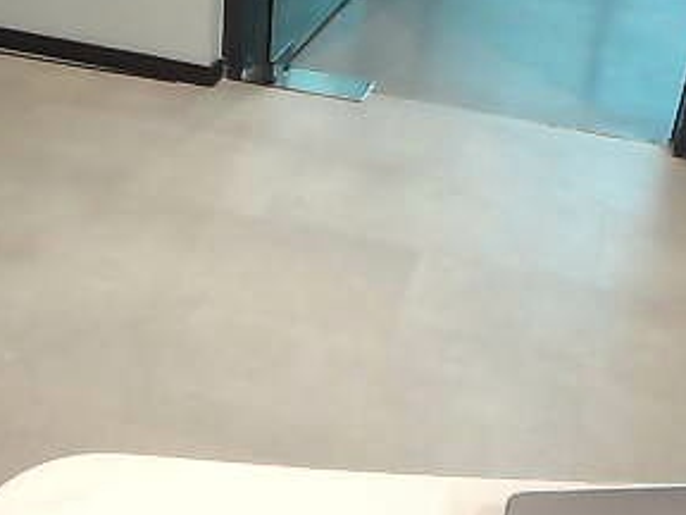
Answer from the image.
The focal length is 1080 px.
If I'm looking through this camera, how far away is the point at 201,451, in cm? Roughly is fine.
148 centimeters

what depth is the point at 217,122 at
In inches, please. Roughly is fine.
95 inches

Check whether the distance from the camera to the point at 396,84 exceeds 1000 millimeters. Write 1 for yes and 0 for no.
1

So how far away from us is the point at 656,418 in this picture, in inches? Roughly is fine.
64 inches

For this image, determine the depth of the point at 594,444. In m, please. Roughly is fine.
1.57 meters

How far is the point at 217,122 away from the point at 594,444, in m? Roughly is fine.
1.20 meters

